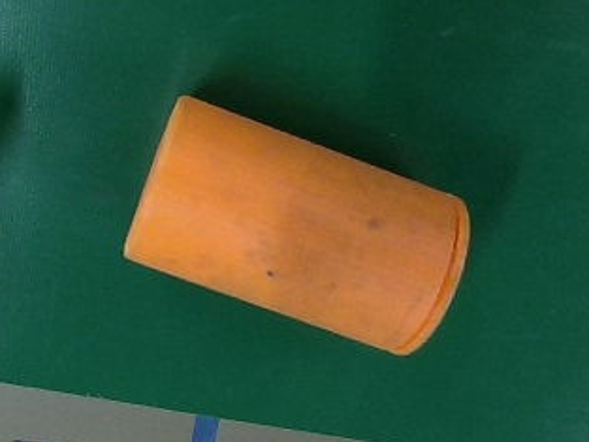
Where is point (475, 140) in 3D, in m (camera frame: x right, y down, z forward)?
(0.050, -0.022, 0.253)

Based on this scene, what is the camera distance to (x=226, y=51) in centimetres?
23.8

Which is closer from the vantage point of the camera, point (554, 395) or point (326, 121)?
point (326, 121)

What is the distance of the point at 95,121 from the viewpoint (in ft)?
0.79

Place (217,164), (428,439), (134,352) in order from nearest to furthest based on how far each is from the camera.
(217,164), (134,352), (428,439)

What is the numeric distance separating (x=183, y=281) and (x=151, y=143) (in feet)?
0.14

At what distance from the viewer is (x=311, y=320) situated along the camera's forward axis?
0.24m

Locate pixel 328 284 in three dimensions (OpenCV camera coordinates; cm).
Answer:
(0.9, 1.7, 23.0)

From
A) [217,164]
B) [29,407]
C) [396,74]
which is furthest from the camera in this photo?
[29,407]

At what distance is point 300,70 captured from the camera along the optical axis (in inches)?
9.52

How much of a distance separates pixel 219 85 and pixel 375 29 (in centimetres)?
4.4

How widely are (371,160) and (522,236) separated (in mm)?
51

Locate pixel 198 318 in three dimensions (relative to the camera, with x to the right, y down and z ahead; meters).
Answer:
(-0.029, 0.030, 0.265)

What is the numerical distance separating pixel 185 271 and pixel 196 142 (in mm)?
35

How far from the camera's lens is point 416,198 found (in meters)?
0.23

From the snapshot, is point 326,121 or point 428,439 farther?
point 428,439

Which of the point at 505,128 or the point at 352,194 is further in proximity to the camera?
the point at 505,128

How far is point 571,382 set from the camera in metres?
0.28

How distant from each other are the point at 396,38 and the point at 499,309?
0.09m

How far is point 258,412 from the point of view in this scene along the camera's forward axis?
278 mm

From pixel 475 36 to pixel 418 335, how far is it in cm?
8.1

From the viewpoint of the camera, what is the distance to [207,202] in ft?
0.73

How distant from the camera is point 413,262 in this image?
0.749 feet
